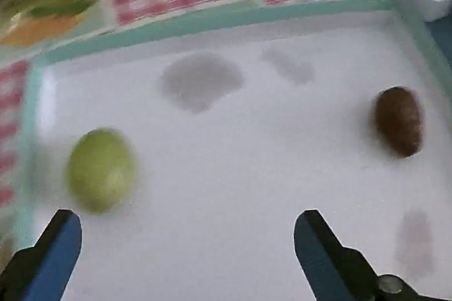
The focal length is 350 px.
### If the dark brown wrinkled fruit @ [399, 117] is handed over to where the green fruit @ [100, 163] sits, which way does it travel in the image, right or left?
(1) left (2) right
1

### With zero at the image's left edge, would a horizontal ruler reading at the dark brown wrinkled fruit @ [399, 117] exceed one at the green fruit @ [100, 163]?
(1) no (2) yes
2

